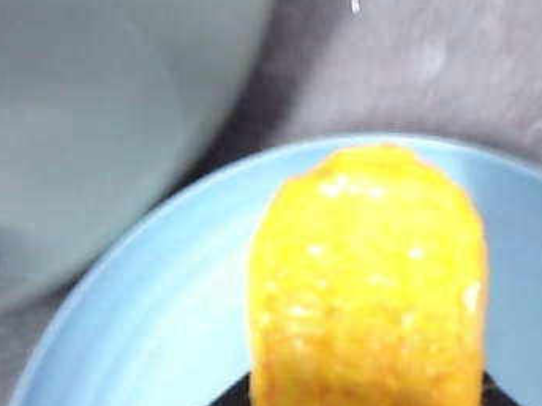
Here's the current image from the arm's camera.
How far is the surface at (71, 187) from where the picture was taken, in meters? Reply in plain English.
About 0.19 m.

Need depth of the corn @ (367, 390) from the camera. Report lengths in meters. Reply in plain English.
0.09 m from the camera.

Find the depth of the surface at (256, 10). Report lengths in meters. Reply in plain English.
About 0.21 m from the camera.

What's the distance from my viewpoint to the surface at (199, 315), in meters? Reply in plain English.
0.22 m or so.

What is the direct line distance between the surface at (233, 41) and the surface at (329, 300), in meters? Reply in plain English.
Best guess: 0.13 m.

